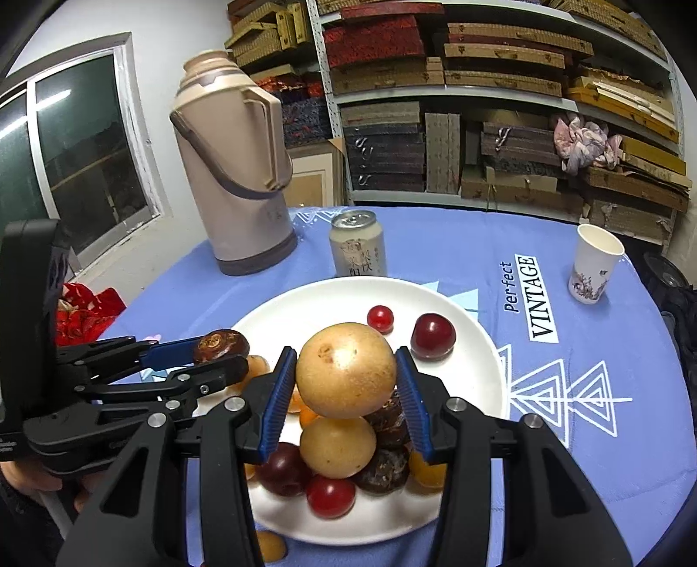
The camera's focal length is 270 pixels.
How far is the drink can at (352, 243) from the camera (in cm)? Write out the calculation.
True span ≈ 6.1 cm
Edges: (331, 246), (384, 241)
Apparent span = √((384 - 331)² + (246 - 241)²) = 53 px
Distance = focal length · true span / apparent span = 270 · 6.1 / 53 = 31.1 cm
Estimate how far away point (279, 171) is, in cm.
37.3
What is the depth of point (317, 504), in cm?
12.2
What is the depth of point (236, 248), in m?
0.40
